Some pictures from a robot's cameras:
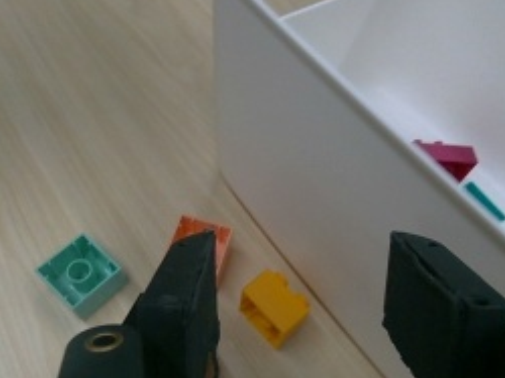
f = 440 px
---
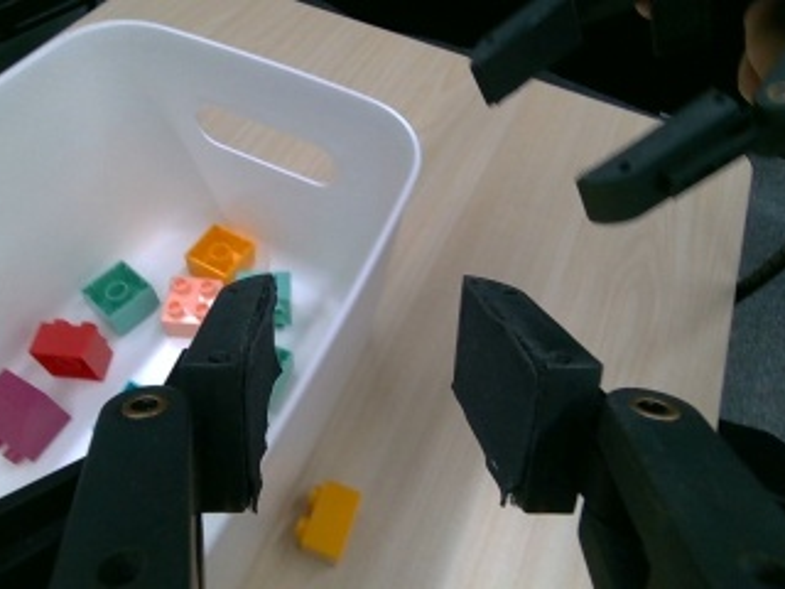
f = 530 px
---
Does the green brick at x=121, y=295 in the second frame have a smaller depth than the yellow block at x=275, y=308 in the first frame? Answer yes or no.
no
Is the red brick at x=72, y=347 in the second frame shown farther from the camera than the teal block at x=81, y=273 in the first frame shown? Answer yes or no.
yes
